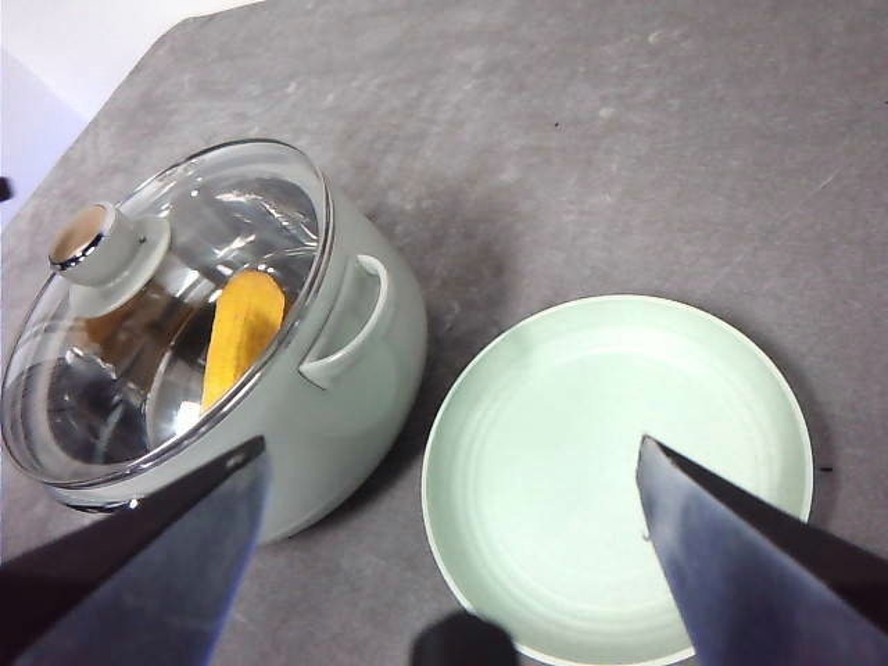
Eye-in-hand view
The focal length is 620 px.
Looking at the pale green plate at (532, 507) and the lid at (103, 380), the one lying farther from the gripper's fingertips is the lid.
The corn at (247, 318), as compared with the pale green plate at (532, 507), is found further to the left in the image.
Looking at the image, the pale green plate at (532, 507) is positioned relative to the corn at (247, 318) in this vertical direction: down.
